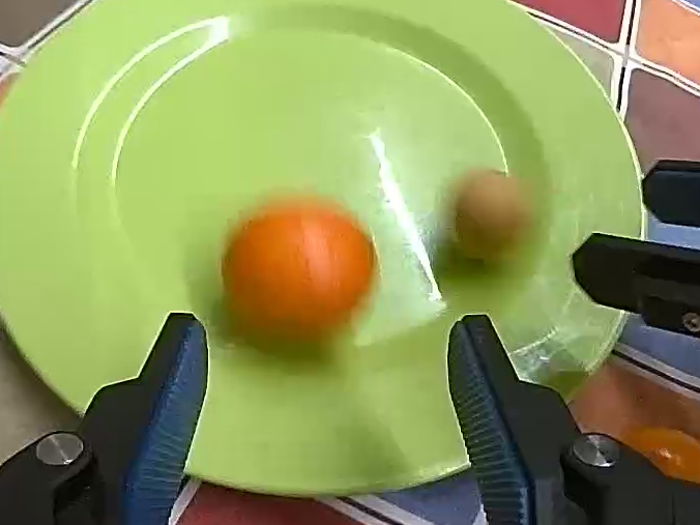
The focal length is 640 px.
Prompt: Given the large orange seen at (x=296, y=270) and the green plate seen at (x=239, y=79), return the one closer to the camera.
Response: The large orange.

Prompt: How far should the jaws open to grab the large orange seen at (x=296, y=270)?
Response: 3.9 centimeters.

